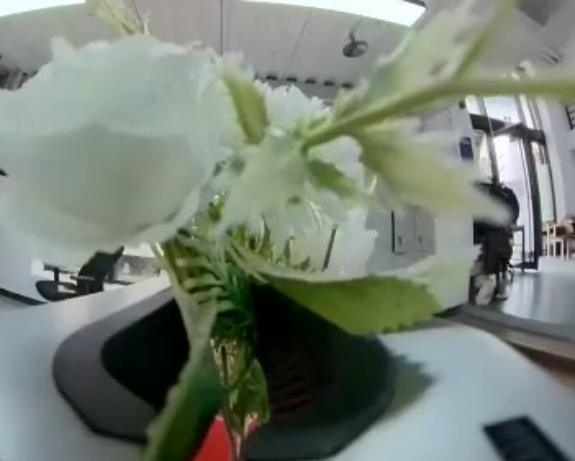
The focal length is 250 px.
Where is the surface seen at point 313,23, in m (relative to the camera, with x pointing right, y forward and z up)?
(0.307, 1.634, 1.683)

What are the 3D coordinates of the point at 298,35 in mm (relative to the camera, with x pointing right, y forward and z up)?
(180, 1778, 1694)

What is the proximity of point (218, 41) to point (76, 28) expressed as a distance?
4.664 ft

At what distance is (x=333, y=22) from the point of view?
1623 millimetres

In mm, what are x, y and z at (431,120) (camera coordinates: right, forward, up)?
(2157, 3230, 1436)

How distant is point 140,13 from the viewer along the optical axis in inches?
49.59

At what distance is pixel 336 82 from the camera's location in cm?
264.1

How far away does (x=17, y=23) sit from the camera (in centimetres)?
87.5

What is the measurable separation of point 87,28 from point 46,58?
36.35 inches

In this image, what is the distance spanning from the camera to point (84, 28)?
1248mm

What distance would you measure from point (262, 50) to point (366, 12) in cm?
117.8

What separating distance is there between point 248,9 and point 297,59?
849 mm

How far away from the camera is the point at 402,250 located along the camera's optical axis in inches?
101.94

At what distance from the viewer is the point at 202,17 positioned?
143.5 centimetres

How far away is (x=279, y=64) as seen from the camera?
2.23 metres

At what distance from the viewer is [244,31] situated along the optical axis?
167.7 cm

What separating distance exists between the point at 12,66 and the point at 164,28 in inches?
92.51
